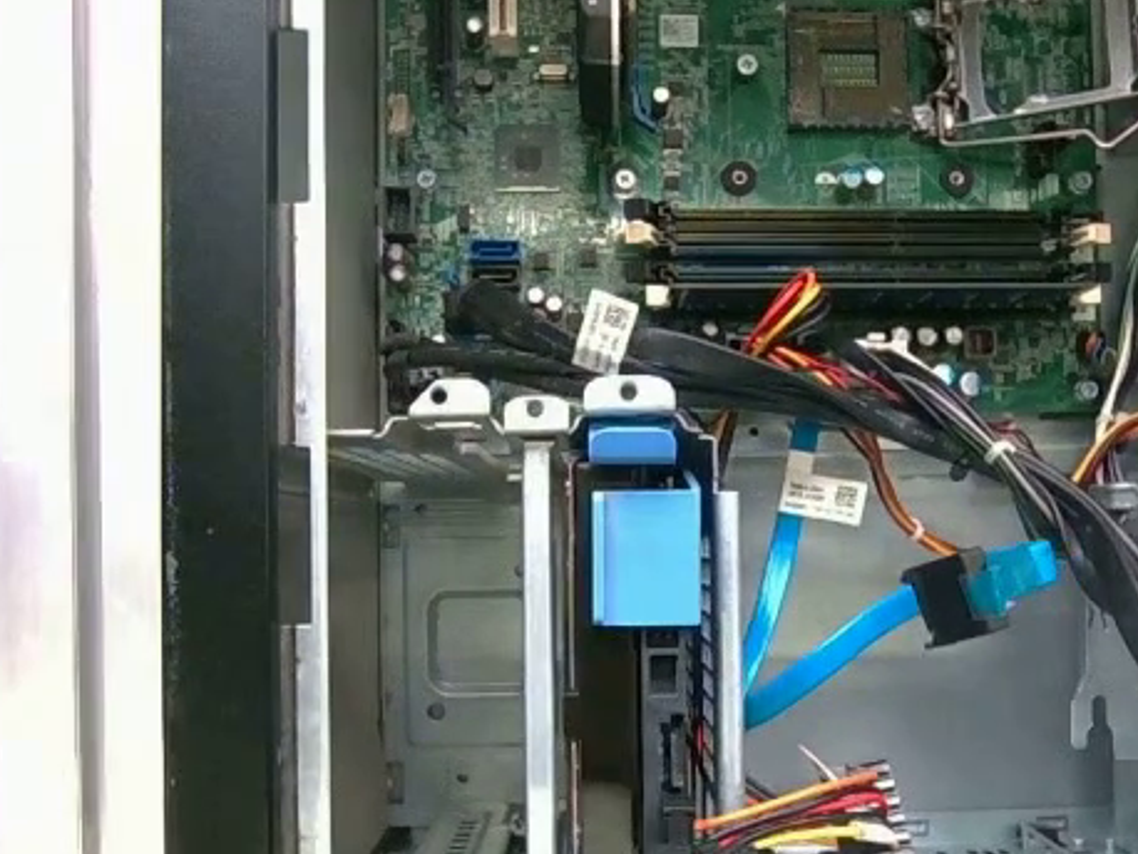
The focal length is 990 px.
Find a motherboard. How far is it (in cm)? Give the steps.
Location: (664, 105)
Opposite edges: (383, 160), (1097, 160)
Apparent size = 1097 - 383 = 714 px
Actual size ~ 24.2 cm
Depth = focal length * actual size / apparent size = 990 * 24.2 / 714 = 33.6 cm
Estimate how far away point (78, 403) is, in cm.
34.1
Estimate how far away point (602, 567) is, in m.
0.19
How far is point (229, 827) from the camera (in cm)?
16.8
